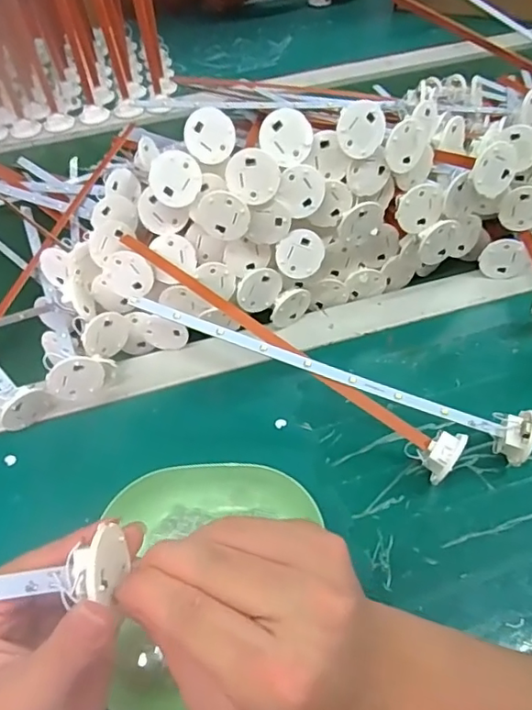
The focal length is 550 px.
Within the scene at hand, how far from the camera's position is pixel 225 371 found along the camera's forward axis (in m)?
0.442

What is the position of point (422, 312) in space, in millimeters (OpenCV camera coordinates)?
(135, -37, 470)

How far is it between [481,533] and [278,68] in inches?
26.14

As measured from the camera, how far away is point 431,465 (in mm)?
358

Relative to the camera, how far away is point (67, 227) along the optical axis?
1.664 ft

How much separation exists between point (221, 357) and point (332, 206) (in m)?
0.149

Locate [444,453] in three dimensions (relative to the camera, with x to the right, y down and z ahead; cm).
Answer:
(11.5, 6.4, 35.3)

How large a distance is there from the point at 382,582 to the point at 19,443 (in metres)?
0.279

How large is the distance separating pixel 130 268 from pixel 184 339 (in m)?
0.071

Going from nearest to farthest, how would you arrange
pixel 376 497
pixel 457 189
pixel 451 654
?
pixel 451 654 → pixel 376 497 → pixel 457 189

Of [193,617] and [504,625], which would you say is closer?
[193,617]

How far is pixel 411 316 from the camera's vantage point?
0.469m

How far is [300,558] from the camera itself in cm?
20.3

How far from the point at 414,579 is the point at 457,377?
0.163 m

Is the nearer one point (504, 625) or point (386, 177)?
point (504, 625)

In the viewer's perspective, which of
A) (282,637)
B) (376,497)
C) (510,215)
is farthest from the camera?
(510,215)

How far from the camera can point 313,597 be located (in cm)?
19.1

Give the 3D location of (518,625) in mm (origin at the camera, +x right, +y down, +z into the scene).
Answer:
(148, 158, 320)

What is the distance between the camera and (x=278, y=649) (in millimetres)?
183

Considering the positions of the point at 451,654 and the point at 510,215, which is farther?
the point at 510,215

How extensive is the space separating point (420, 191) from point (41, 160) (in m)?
0.495

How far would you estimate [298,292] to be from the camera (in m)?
0.446

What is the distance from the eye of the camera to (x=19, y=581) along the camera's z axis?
0.228 metres
